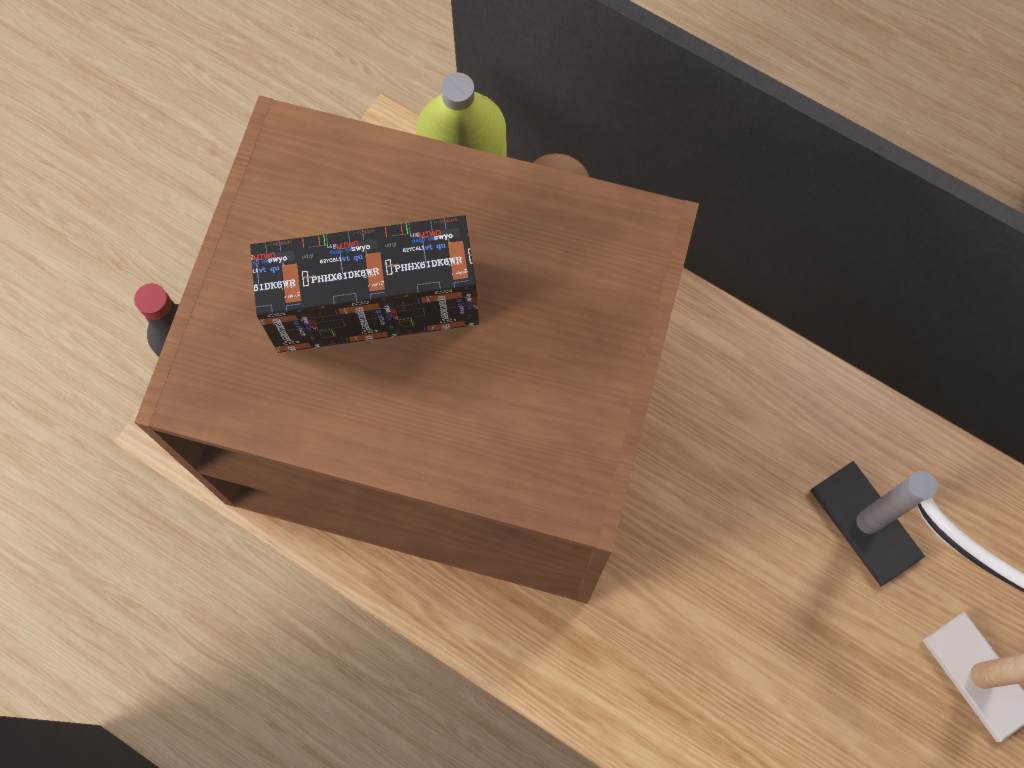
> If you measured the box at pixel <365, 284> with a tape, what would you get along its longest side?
16.8 cm
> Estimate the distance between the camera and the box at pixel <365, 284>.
93.1 cm
